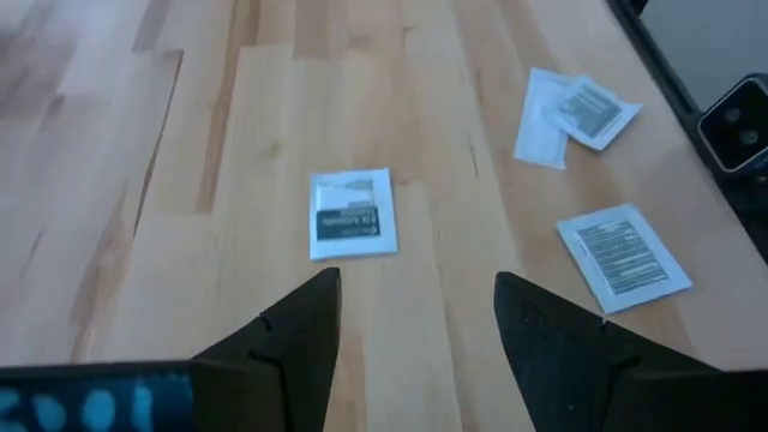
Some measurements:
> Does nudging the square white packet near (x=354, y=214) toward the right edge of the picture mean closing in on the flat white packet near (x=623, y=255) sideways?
yes
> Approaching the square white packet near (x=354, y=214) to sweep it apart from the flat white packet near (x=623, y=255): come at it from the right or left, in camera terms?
right
